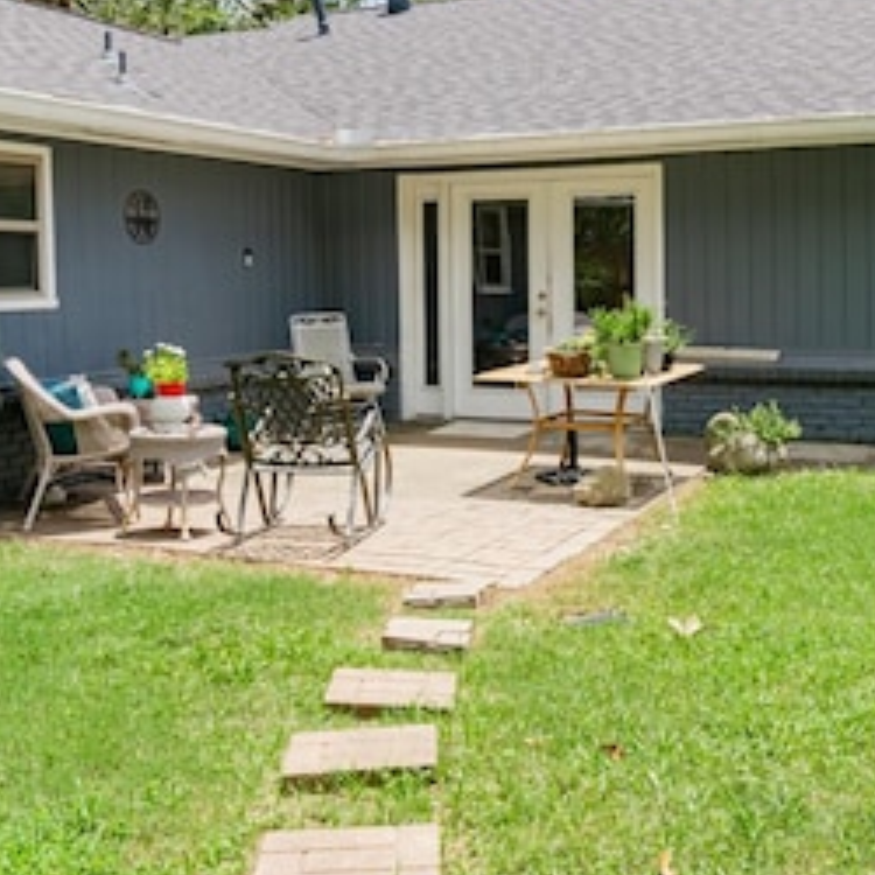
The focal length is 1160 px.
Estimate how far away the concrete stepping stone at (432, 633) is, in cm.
412.5
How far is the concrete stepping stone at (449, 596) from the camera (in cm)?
461.7
